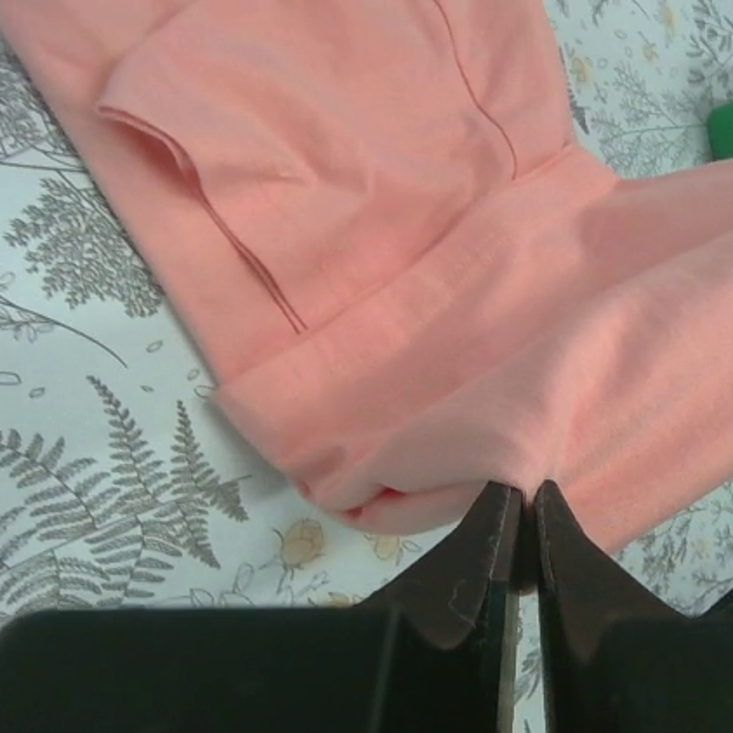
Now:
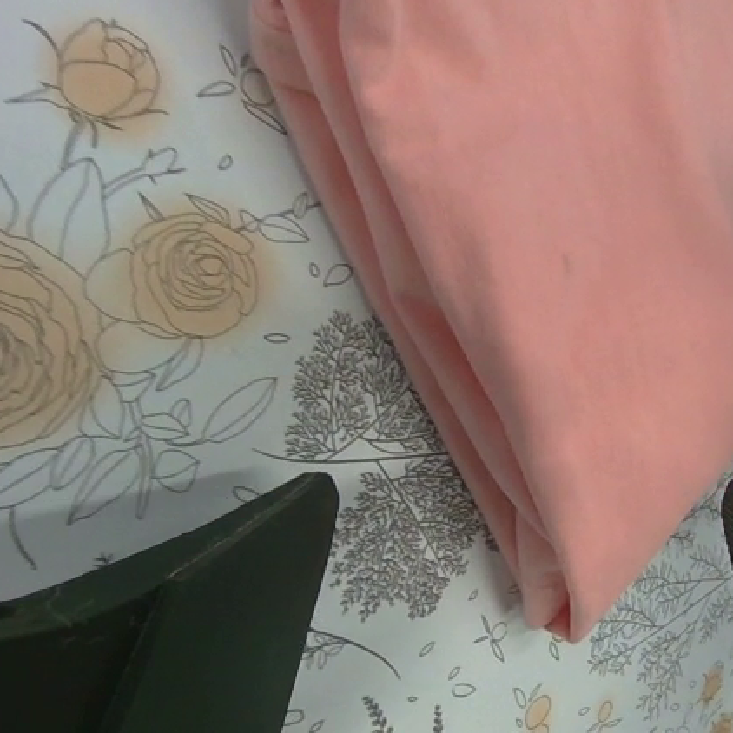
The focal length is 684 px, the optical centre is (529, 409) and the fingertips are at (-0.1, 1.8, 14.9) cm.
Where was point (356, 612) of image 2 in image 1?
[63, 299]
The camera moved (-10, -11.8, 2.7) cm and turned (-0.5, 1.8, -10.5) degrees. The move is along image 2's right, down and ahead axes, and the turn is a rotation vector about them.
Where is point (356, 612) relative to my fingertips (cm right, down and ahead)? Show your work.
Match in image 1: (63, 299)
Lens distortion: small
With the camera's turn undone = (63, 299) rotated by (0.5, -1.8, 10.5) degrees = (59, 203)
Parallax in y = 203 − 612 = -409 px
Pixels from centre = 203 − 409 = -206 px
Depth = (focal length × move down − pixels from centre × move ahead) ÷ parallax = (684 × (-11.8) − (-206) × 2.7) ÷ (-409) = (-8071.2 − (-556.2)) ÷ (-409) = -7515 ÷ (-409) = 18.4 cm
Right of the camera = (x − centre x) × depth ÷ focal length = (356 − 529) × 18.4 ÷ 684 = -4.7 cm
Down from the camera = (y − centre y) × depth ÷ focal length = (612 − 409) × 18.4 ÷ 684 = 5.5 cm
Offset = (right, down, depth) − fingertips = (-4.7, 5.5, 18.4) − (-0.1, 1.8, 14.9) = (-4.6, 3.7, 3.5) cm
Between the fingers? no
